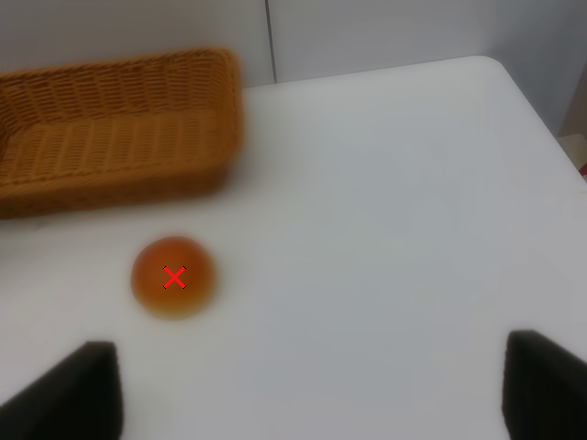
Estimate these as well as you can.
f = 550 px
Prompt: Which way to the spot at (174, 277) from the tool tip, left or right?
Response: left

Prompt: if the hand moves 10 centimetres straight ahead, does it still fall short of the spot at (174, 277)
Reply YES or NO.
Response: YES

